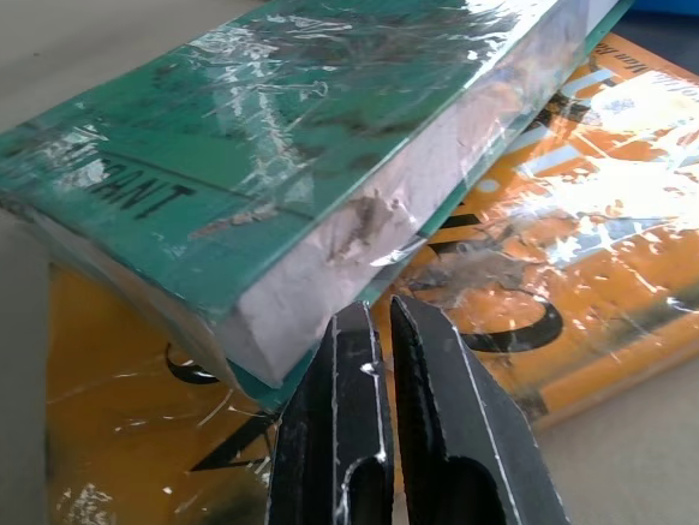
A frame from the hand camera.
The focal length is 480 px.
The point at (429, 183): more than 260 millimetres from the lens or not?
no

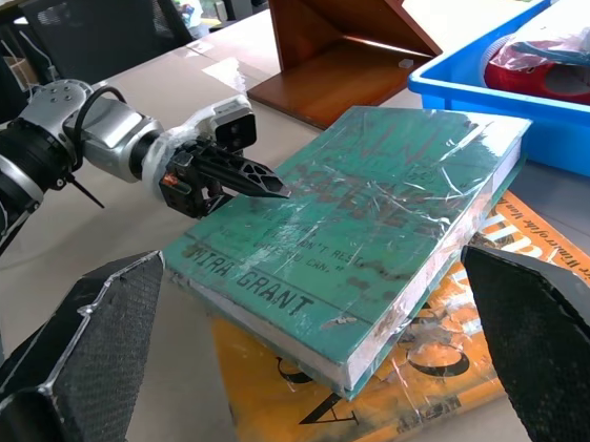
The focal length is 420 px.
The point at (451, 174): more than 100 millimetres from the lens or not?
yes

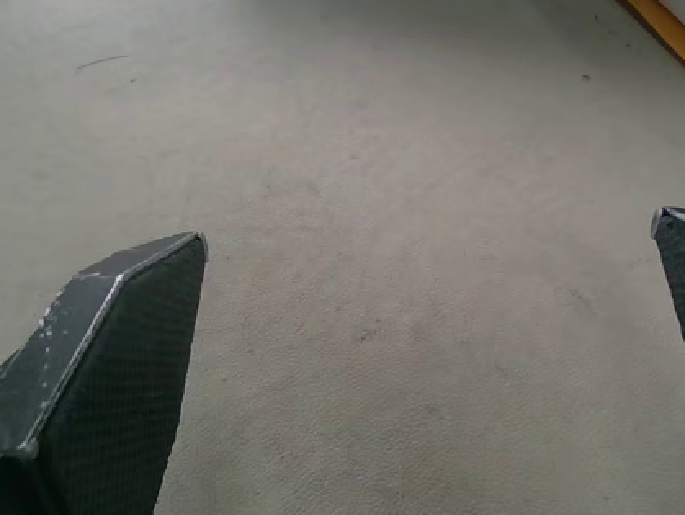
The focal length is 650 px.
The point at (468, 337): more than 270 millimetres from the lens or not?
no

